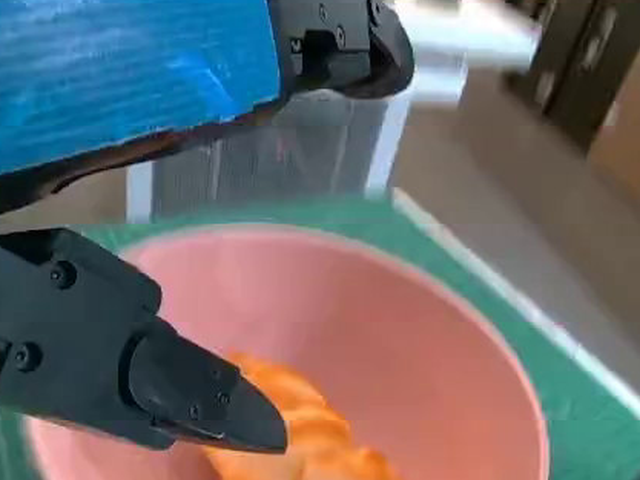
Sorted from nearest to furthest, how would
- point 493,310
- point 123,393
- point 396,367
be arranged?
1. point 123,393
2. point 396,367
3. point 493,310

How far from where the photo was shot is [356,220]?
531 millimetres

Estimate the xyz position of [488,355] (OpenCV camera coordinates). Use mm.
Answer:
(74, 51, 266)

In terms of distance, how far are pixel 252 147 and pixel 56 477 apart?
0.962 metres

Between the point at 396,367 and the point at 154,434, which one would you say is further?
the point at 396,367

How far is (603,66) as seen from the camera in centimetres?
263.3

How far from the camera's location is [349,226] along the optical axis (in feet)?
1.704

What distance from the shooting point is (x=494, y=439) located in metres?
0.242

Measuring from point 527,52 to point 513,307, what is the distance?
592 millimetres

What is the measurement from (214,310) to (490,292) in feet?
0.858

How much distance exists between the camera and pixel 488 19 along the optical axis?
3.110 ft

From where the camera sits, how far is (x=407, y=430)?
27.8 centimetres

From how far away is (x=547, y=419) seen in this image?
0.374m

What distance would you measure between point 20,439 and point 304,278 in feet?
0.531

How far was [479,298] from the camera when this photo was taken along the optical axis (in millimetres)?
469

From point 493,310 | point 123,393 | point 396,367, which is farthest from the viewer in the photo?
point 493,310

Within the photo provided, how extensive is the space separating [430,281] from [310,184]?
86.7cm

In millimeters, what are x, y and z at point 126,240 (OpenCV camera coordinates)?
(-142, 0, 436)

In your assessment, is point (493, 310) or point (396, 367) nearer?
point (396, 367)

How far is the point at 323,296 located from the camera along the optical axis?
0.313 metres

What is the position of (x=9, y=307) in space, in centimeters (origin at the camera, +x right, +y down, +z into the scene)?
(-4.0, 0.9, 7.6)

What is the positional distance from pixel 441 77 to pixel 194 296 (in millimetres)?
728
